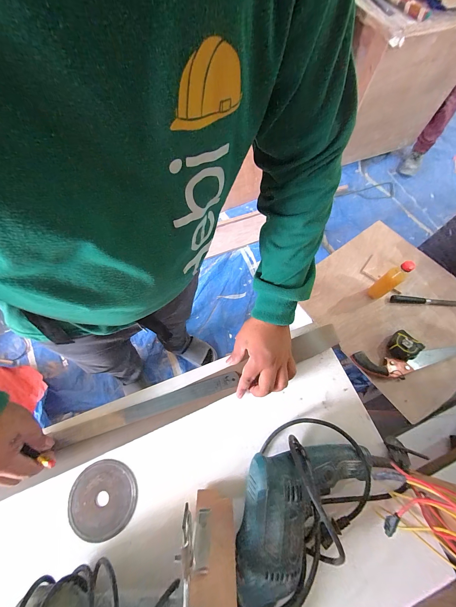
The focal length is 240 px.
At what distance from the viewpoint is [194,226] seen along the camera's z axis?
0.278 metres

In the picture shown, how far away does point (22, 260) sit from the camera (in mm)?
188

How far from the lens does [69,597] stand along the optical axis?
28.7cm

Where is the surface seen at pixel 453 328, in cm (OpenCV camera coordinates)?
(74.4, 8.1, 80.2)

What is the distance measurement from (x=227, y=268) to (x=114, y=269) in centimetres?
118.4

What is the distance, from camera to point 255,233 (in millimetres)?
1475

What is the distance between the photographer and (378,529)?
386 mm

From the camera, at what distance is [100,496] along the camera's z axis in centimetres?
37.2

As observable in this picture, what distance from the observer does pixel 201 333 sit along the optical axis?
126.8cm

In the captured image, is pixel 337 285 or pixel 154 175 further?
pixel 337 285

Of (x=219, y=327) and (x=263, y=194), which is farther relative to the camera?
(x=219, y=327)

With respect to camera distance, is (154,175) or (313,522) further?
(313,522)

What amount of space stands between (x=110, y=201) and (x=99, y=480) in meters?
0.415

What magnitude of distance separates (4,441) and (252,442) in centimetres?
34.8

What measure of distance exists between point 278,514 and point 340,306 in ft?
2.245

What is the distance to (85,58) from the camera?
0.141m

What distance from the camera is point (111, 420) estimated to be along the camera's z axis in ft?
1.352

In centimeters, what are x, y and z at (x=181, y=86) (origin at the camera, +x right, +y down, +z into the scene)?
(-3.1, -14.5, 16.3)

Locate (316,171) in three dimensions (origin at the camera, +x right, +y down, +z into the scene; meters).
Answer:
(0.111, -0.166, 0.305)

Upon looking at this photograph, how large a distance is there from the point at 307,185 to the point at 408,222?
1.726m

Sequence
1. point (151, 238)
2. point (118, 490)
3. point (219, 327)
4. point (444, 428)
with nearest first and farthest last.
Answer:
point (151, 238) < point (118, 490) < point (444, 428) < point (219, 327)

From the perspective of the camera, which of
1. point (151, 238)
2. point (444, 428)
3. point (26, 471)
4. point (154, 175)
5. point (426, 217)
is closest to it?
point (154, 175)

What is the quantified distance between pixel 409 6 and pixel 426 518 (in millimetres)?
1918
